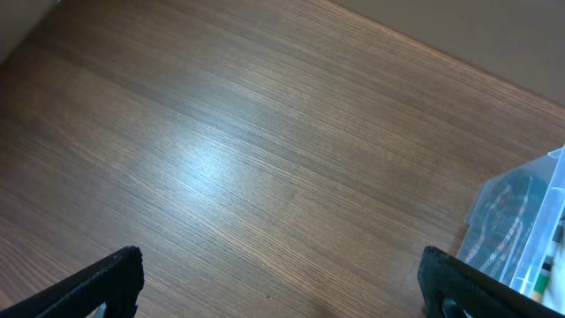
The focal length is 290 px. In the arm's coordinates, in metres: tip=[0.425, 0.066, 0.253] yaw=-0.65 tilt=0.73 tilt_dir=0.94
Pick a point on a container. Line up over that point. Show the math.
Container: at (516, 210)
Where the gripper would land: (285, 246)
Error right in the picture ≈ 0.220 m
Error up in the picture ≈ 0.036 m
Picture right, in the arm's axes = (cos(yaw), sin(yaw)) = (cos(-0.65), sin(-0.65)) = (0.796, -0.605)
Picture up, in the arm's axes = (-sin(yaw), cos(yaw)) = (0.605, 0.796)
Move = error right · picture right + error up · picture up = 0.220 · (0.796, -0.605) + 0.036 · (0.605, 0.796) = (0.197, -0.104) m
New position = tip + move = (0.425, 0.066) + (0.197, -0.104) = (0.622, -0.038) m
Length of the move = √(0.197² + (-0.104)²) = 0.223 m
Lined up before the move (within 0.02 m)? 0.223 ≥ 0.02, so no
